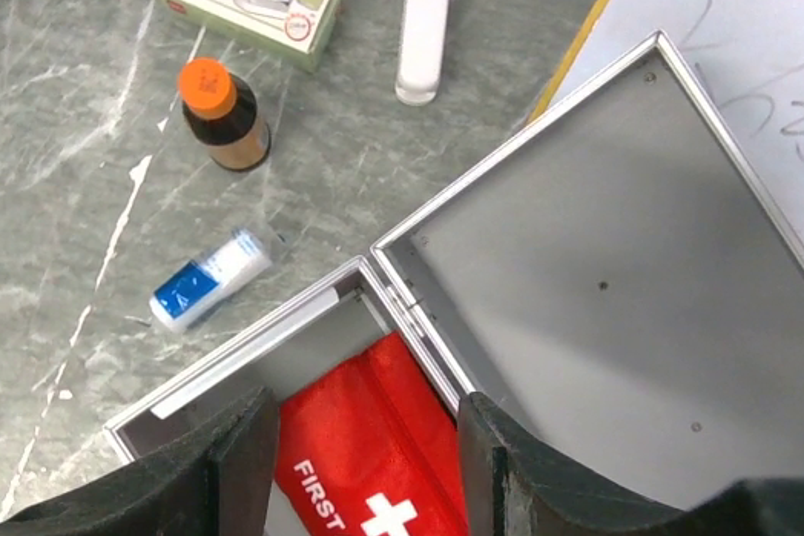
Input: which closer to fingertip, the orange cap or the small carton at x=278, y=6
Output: orange cap
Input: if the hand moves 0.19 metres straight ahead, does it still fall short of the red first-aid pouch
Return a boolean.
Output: False
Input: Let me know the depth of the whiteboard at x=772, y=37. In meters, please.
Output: 0.338
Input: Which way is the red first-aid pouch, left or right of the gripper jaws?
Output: left
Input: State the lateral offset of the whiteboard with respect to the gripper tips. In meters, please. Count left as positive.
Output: -0.219
